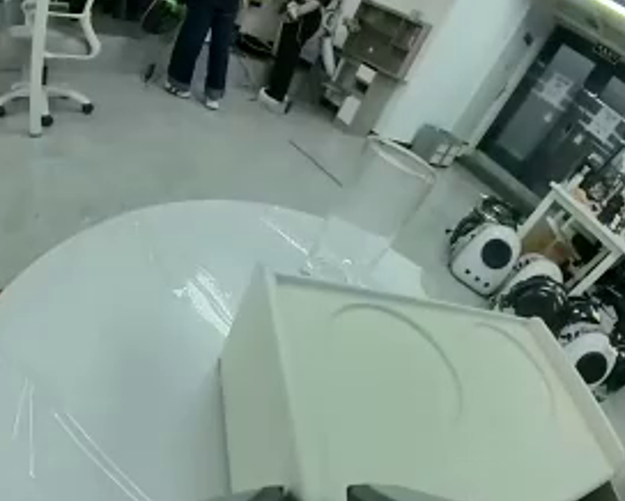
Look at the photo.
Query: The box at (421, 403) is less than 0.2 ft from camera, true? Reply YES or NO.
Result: NO
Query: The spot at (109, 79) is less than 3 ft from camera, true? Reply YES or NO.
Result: NO
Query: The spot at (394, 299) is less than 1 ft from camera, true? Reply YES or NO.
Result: YES
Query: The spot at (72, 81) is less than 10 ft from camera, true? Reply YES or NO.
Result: YES
